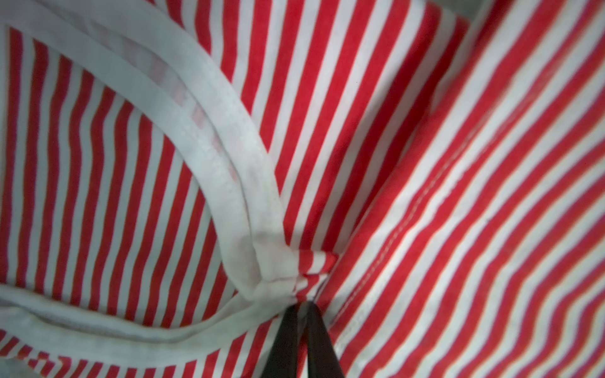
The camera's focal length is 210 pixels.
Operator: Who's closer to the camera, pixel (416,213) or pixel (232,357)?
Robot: pixel (416,213)
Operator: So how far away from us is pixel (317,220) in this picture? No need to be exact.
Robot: 9 centimeters
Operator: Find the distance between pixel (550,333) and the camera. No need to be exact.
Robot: 9 centimeters
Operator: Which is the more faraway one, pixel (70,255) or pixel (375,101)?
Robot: pixel (70,255)
